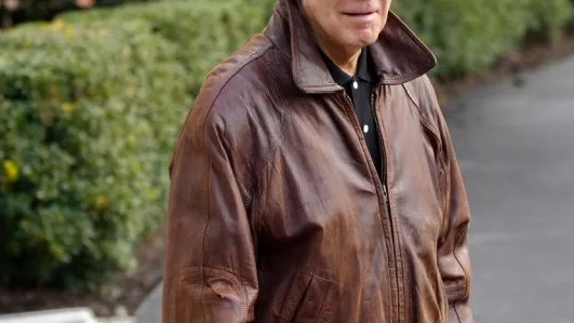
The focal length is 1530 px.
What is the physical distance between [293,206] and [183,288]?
0.27 meters

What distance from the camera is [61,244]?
25.9 ft

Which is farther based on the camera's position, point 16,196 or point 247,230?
point 16,196

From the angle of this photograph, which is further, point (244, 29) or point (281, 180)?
point (244, 29)

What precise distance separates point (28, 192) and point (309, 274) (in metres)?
5.11

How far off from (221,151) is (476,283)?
553 cm

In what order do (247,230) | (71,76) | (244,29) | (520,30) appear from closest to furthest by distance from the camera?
(247,230)
(71,76)
(244,29)
(520,30)

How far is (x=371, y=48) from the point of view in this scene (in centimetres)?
325

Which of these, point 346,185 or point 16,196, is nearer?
point 346,185

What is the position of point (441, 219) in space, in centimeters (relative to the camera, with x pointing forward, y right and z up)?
(333, 34, -13)

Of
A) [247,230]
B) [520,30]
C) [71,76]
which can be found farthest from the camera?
[520,30]

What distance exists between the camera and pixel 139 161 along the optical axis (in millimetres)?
8445

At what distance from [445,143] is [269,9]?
26.0 ft

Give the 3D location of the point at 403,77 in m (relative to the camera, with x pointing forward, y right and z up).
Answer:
(3.23, 0.25, 0.18)

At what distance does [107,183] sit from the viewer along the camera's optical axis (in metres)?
7.94

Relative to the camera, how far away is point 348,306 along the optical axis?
3.03 metres

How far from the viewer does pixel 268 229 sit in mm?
3013

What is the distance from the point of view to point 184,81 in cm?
953

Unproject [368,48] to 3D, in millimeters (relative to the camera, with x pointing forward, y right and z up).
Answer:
(3255, 173, 242)

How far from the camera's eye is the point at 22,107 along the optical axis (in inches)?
306

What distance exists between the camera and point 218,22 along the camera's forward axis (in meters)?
10.1

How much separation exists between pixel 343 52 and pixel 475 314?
15.6 ft

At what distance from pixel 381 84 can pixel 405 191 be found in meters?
0.24
